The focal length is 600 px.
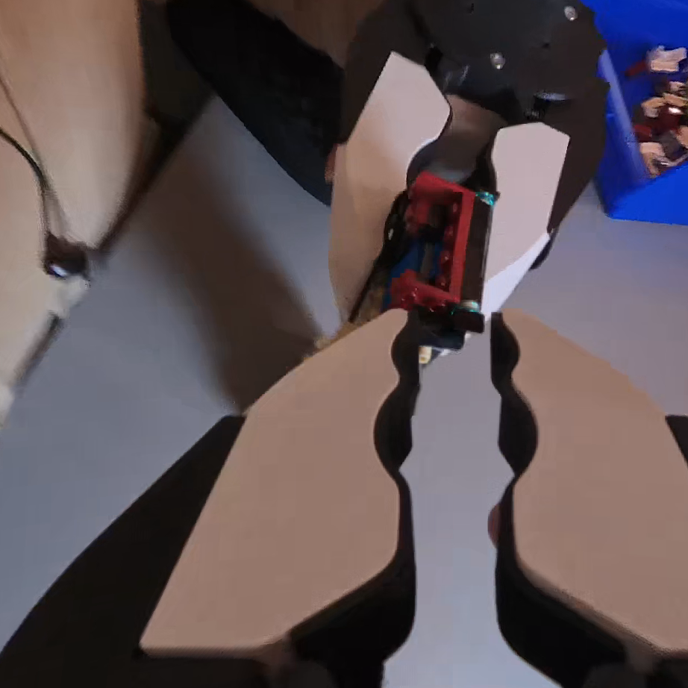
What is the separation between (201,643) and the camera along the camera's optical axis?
67 millimetres

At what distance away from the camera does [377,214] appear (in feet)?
0.631

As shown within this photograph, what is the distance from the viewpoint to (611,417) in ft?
0.289

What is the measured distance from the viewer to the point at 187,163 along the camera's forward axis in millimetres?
352

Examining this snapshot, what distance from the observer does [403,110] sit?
8.04 inches

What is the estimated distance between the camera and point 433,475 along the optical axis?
323 mm

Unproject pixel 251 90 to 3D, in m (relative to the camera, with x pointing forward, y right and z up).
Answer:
(0.361, -0.047, 0.144)

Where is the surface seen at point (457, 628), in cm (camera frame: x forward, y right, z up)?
(29.6, 6.0, -14.4)

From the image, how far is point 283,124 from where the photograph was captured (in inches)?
14.07

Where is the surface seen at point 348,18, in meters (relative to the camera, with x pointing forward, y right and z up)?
(0.315, 0.006, 0.167)

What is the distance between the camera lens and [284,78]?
36.5cm

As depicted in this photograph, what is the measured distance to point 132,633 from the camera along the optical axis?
0.228ft
